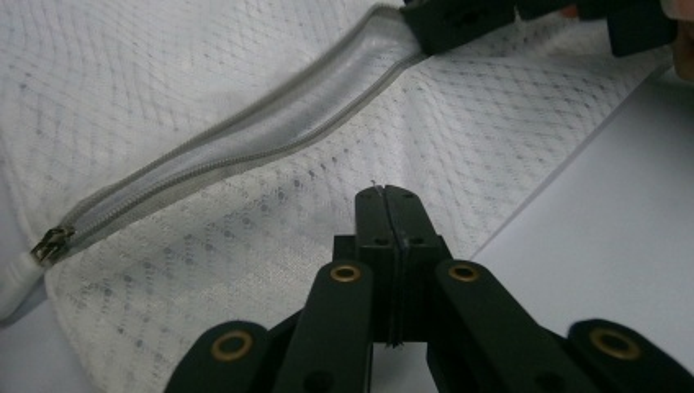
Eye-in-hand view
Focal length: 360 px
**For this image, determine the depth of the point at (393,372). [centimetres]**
roughly 8 centimetres

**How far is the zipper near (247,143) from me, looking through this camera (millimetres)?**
roughly 128 millimetres

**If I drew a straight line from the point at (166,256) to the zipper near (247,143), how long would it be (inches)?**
roughly 2 inches

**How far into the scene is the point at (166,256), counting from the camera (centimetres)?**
roughly 10 centimetres

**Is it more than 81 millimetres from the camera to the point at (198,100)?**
yep

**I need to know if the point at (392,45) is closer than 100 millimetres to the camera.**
nope

